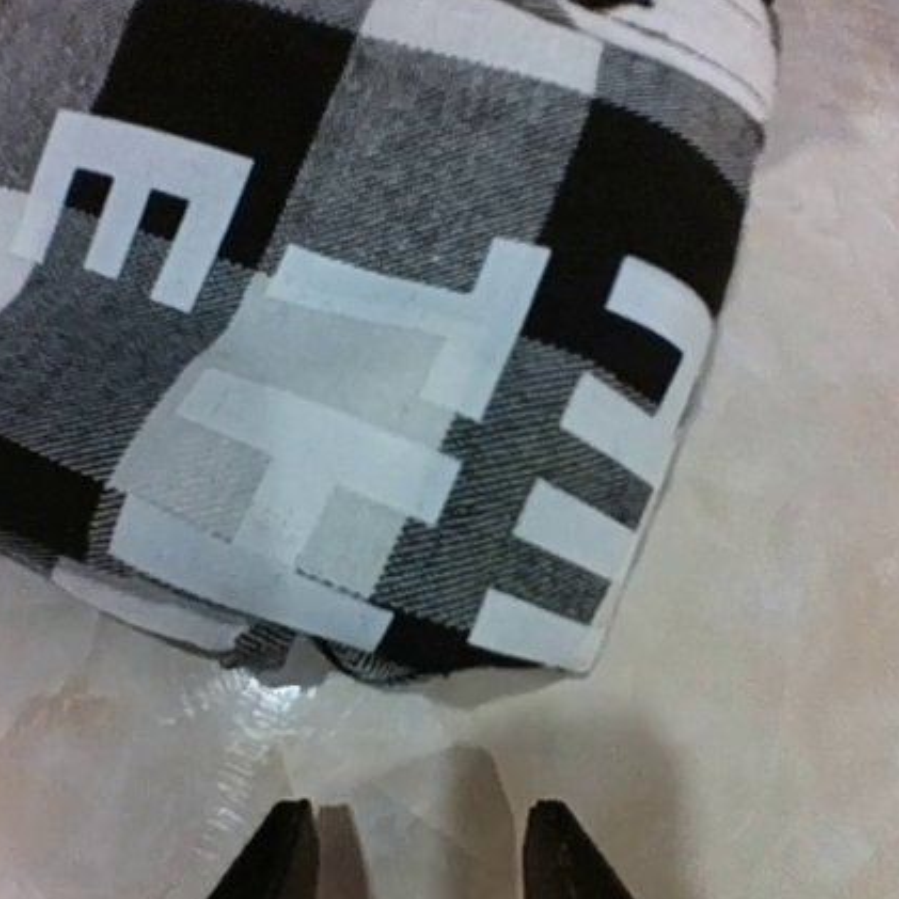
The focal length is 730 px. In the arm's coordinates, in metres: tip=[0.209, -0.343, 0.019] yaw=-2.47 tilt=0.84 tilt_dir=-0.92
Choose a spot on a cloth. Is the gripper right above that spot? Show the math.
Cloth: at (278, 295)
Spot straight below the gripper: (418, 826)
Gap right in the image ≈ -0.020 m
Gap up in the image ≈ 0.072 m
Image right, in the arm's axes = (cos(yaw), sin(yaw)) = (cos(-2.47), sin(-2.47)) = (-0.783, -0.622)
Image up, in the arm's axes = (-sin(yaw), cos(yaw)) = (0.622, -0.783)
Move = gap right × image right + gap up × image up = -0.020 × (-0.783, -0.622) + 0.072 × (0.622, -0.783) = (0.060, -0.044) m
Target = tip + move = (0.209, -0.343) + (0.060, -0.044) = (0.269, -0.387) m
Length of the move = √(0.060² + (-0.044)²) = 0.074 m
Lined up (within 0.02 m)? 0.074 ≥ 0.02, so no
